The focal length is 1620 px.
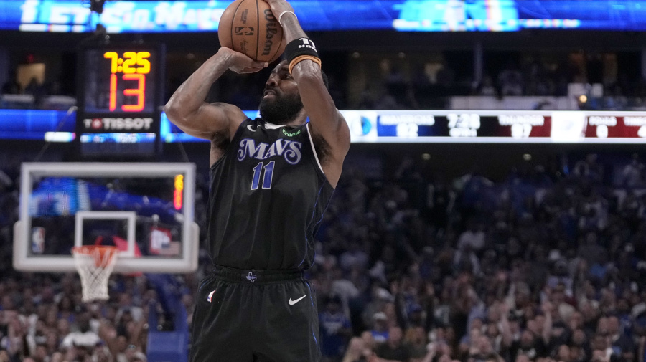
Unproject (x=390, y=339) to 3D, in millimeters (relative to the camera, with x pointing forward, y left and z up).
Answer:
(18547, -770, -1821)

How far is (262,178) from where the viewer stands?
5.92 m

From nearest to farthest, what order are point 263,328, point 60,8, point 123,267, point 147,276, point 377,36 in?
point 263,328
point 123,267
point 147,276
point 60,8
point 377,36

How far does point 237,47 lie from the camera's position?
6.49 m

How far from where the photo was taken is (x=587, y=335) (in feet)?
61.1

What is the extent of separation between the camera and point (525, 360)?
1766 cm

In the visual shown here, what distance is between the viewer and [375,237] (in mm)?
24672

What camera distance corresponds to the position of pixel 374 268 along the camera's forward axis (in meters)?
23.4

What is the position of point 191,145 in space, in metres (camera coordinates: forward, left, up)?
(26.48, 2.16, 0.59)

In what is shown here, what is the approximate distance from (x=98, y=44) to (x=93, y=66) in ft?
0.71

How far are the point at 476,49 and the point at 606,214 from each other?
7481 mm

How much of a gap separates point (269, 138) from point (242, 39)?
55cm

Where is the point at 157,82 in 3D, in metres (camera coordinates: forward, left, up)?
(15.34, 1.57, 0.93)

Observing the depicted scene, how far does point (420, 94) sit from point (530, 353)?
1095cm

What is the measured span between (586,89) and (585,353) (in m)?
7.81

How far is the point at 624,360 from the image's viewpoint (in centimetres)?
1808

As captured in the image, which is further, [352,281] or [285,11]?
[352,281]

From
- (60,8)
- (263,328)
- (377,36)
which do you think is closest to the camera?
(263,328)

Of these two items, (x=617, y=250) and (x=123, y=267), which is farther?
(x=617, y=250)

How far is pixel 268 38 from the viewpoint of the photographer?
21.6 ft

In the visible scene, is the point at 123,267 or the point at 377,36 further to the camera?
the point at 377,36

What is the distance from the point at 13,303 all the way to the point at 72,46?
504 inches

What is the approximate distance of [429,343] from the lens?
19203 mm
